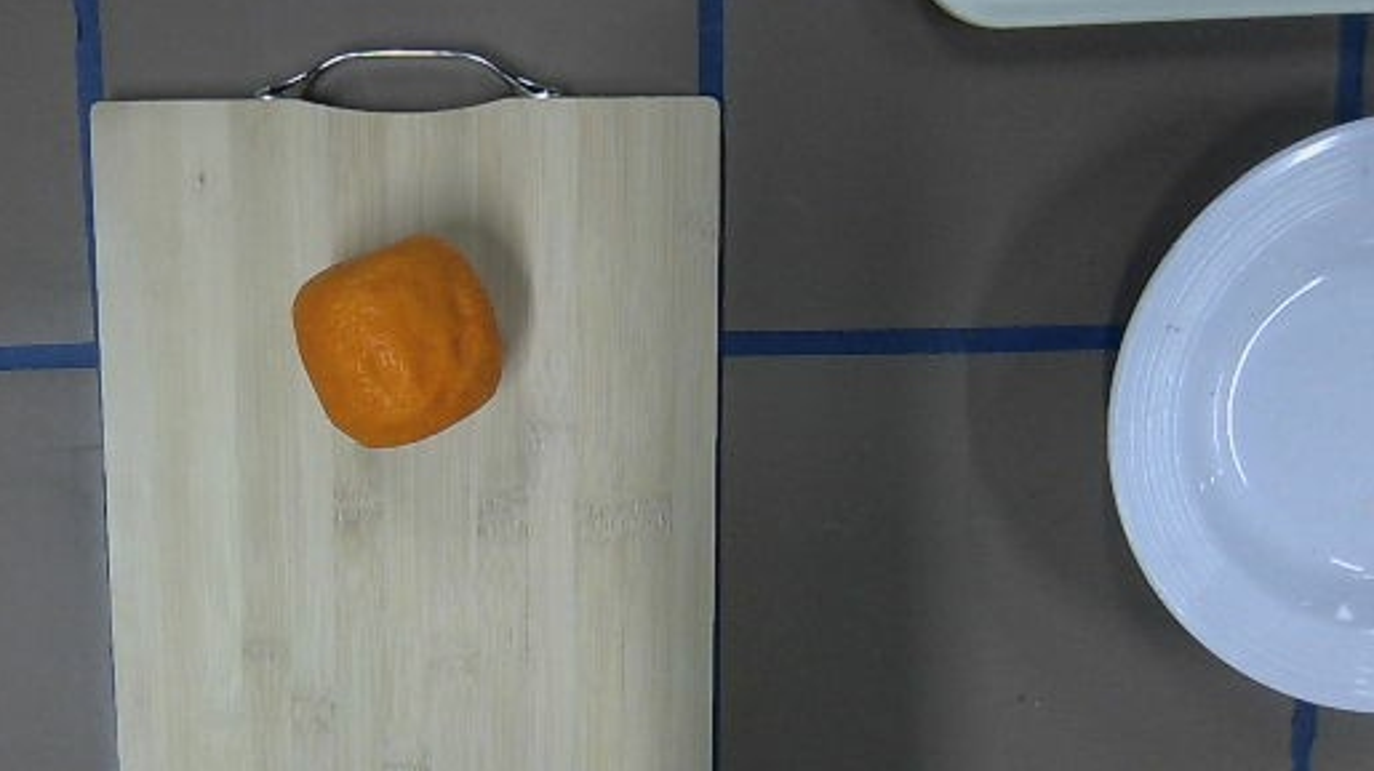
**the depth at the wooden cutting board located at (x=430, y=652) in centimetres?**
49.3

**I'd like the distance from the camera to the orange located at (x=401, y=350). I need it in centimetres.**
41.9

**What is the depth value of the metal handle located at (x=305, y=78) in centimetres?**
47.4

